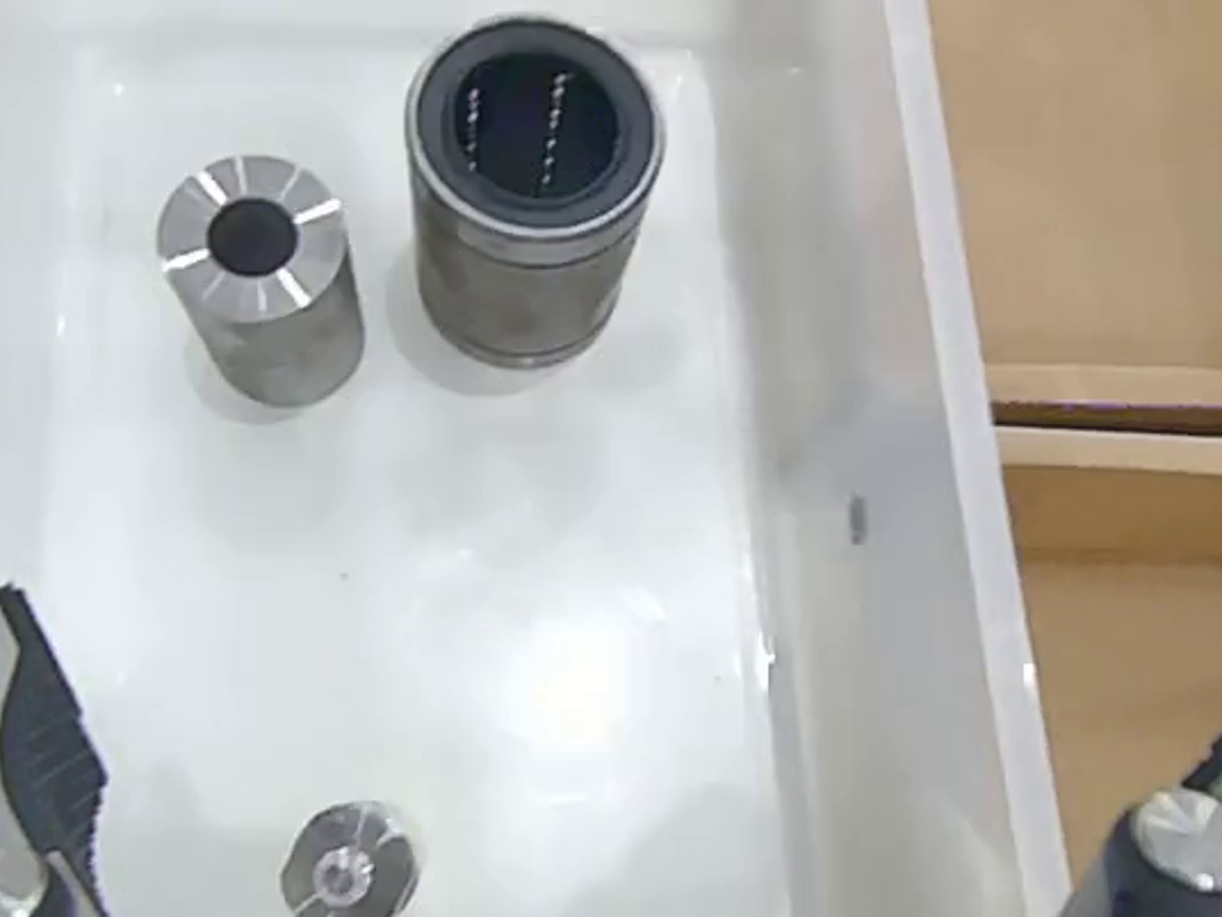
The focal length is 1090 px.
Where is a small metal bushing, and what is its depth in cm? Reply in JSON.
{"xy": [530, 124], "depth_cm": 24.1}
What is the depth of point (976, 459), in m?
0.185
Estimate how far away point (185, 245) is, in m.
0.224
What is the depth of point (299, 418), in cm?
26.9
